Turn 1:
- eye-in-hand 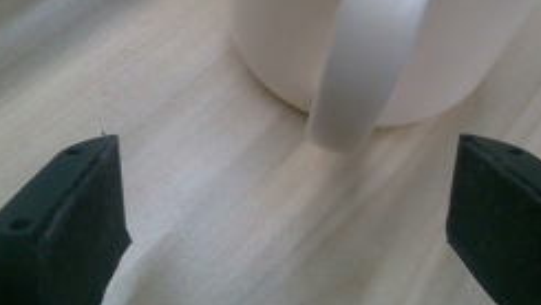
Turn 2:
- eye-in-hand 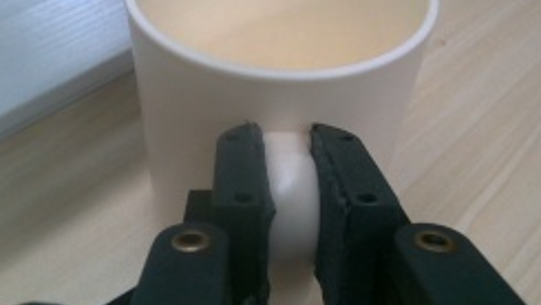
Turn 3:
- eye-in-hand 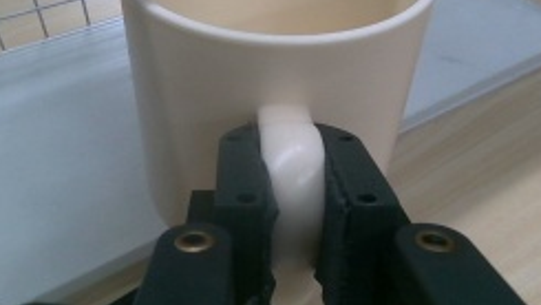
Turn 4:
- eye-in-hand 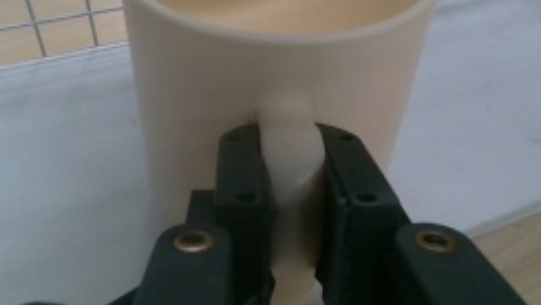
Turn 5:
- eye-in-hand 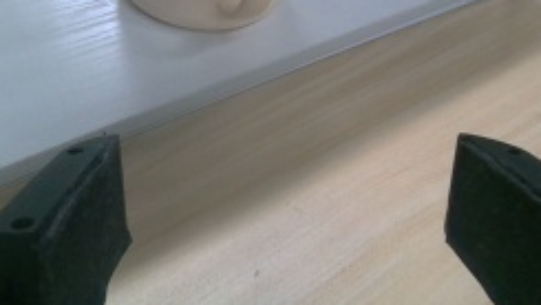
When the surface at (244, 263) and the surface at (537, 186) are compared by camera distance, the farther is the surface at (244, 263).
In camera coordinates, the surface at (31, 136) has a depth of 167mm.
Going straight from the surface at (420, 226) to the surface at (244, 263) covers 74mm.
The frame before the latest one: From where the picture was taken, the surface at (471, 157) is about 209mm away.
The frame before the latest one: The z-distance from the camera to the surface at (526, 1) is 300mm.
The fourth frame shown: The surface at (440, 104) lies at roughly 229mm from the camera.
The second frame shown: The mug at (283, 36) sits 192mm from the camera.
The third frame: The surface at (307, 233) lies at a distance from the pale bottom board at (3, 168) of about 174mm.
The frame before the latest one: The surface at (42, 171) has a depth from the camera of 182mm.
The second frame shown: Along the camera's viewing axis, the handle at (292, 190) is 91mm out.
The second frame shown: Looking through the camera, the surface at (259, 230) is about 77mm away.
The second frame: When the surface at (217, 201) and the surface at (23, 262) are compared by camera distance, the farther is the surface at (23, 262).
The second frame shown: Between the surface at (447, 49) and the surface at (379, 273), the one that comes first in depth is the surface at (379, 273).
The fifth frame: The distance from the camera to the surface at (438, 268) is 185mm.
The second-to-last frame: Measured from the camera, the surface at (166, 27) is 95mm away.
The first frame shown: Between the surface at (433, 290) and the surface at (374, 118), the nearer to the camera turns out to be the surface at (374, 118).
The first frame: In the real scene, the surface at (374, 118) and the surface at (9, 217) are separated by 61mm, point to point.
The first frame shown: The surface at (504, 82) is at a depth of 161mm.
